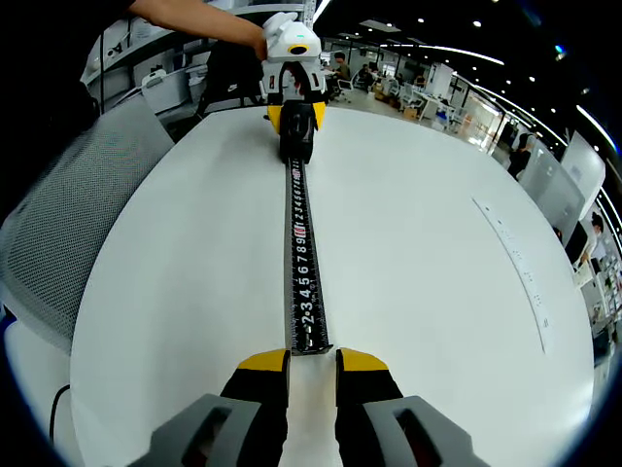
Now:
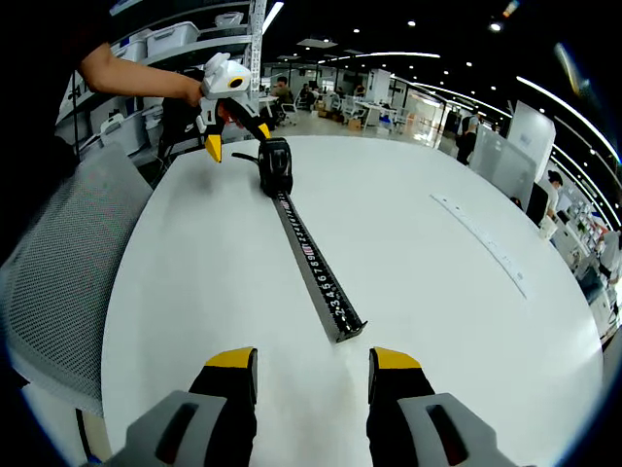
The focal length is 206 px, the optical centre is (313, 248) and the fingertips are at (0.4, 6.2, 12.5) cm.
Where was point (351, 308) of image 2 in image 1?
[323, 319]
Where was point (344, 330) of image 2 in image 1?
[305, 344]
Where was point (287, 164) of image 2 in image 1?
[307, 130]
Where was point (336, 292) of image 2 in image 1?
[313, 292]
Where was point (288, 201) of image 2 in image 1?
[301, 171]
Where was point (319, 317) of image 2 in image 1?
[283, 316]
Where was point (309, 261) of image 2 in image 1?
[296, 245]
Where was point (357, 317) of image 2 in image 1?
[325, 333]
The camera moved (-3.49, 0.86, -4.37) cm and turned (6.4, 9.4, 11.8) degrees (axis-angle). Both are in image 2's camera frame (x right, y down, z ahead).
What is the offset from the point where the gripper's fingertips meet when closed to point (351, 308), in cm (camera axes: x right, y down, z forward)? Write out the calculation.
In image 1: (323, 319)
Lens distortion: small
With the camera's turn undone = (323, 319) rotated by (-6.4, -9.4, -11.8) degrees = (306, 346)
Shift in x = 306 - 351 = -45 px
Pixels from centre = 306 - 313 = -7 px
Depth = (focal length × move right - pixels from centre × move ahead) / shift = (206 × (-3.49) - (-7) × (-4.37)) / (-45) = (-718.94 - 30.59) / (-45) = -749.53 / (-45) = 16.7 cm
Right of the camera ≈ 3.2 cm
Down from the camera ≈ 5.1 cm
Offset = (right, down, depth) - fingertips = (3.2, 5.1, 16.7) - (0.4, 6.2, 12.5) = (2.8, -1.1, 4.2) cm
Between the fingers? no
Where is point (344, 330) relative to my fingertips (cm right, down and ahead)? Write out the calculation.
In image 1: (305, 344)
Lens distortion: small
With the camera's turn undone = (305, 344) rotated by (-6.4, -9.4, -11.8) degrees = (293, 378)
Shift in x = 293 - 344 = -51 px
Pixels from centre = 293 - 313 = -20 px
Depth = (focal length × move right - pixels from centre × move ahead) / shift = (206 × (-3.49) - (-20) × (-4.37)) / (-51) = (-718.94 - 87.4) / (-51) = -806.34 / (-51) = 15.8 cm
Right of the camera ≈ 2.5 cm
Down from the camera ≈ 6.7 cm
Offset = (right, down, depth) - fingertips = (2.5, 6.7, 15.8) - (0.4, 6.2, 12.5) = (2.1, 0.5, 3.3) cm
Between the fingers? no
